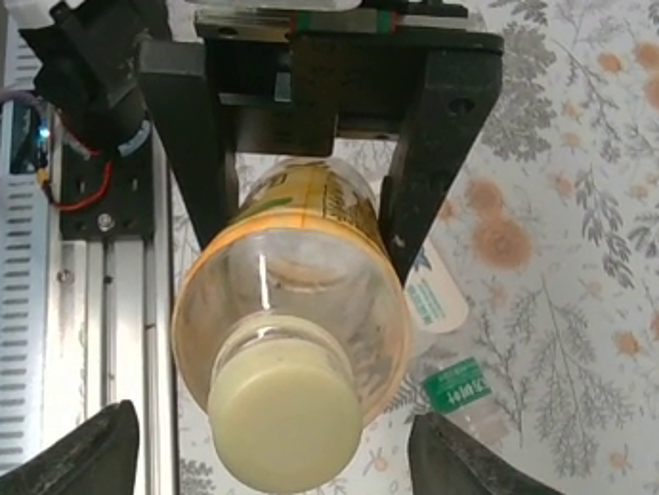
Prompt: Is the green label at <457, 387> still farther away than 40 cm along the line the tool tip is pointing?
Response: No.

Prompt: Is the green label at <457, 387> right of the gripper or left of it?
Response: right

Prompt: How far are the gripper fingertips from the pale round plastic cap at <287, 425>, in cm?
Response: 0.5

